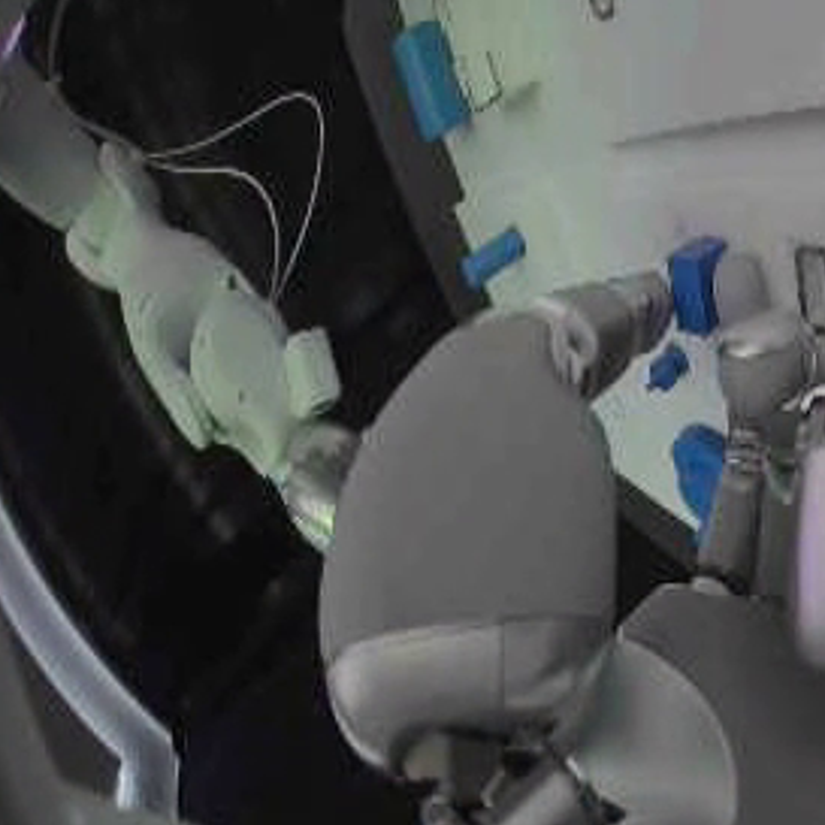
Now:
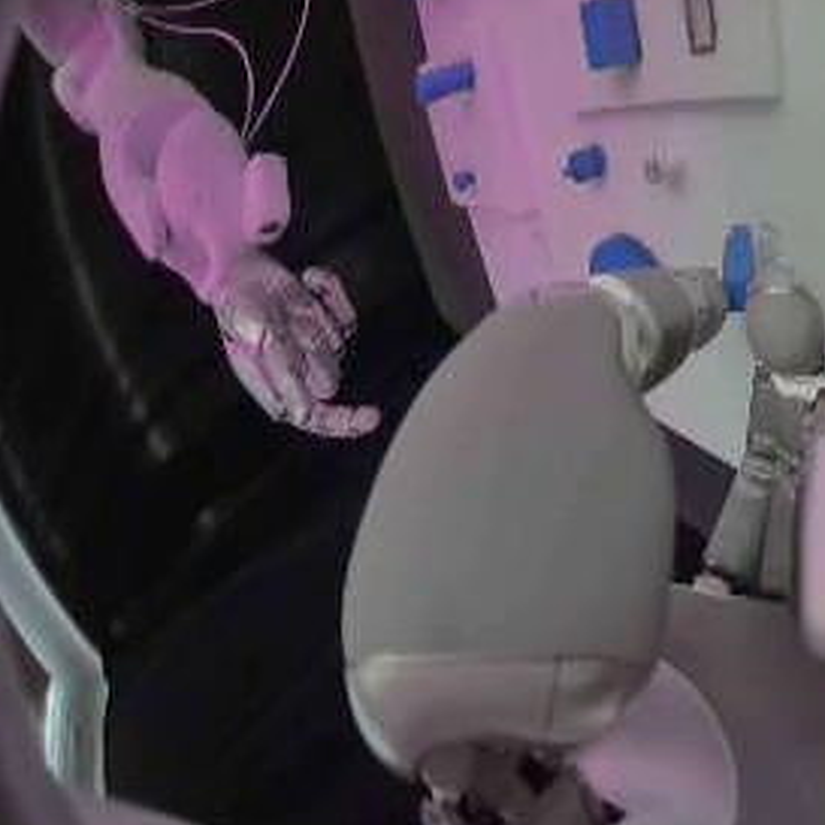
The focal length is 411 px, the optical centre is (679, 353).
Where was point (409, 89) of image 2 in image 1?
[446, 214]
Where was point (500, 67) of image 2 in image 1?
[556, 248]
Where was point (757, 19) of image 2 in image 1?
out of view
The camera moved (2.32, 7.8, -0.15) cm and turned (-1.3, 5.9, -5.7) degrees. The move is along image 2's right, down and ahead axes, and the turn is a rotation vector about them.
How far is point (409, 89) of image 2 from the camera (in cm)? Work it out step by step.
Same point in image 1: (446, 214)
Lens distortion: too large to triangulate
Depth by eye ≈ 35.0 cm
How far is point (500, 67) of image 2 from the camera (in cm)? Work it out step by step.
Same point in image 1: (556, 248)
Lens distortion: too large to triangulate
Depth by eye ≈ 21.0 cm
